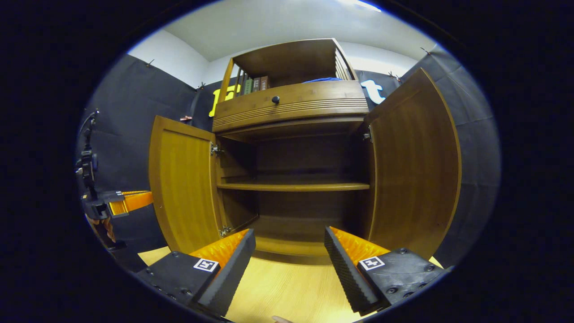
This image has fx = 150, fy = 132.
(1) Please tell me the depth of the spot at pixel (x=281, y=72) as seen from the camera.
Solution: about 0.729 m
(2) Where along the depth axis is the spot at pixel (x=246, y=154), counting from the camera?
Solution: about 0.701 m
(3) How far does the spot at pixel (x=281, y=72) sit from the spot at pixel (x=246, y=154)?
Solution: about 0.629 m
